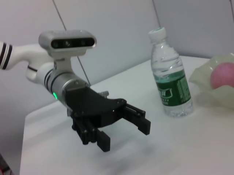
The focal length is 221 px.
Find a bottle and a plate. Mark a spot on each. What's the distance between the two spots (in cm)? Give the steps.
Bottle: pixel (170, 78), depth ≈ 40.4 cm
Plate: pixel (204, 74), depth ≈ 48.7 cm
Gap in the image plane ≈ 9.5 cm
Depth gap = 48.7 - 40.4 = 8.3 cm
Total distance = √(gap in the image plane² + depth gap²) = √(9.5² + 8.3²) = 12.6 cm
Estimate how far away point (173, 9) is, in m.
0.78
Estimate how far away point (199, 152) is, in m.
0.34
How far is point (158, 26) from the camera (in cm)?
93.0
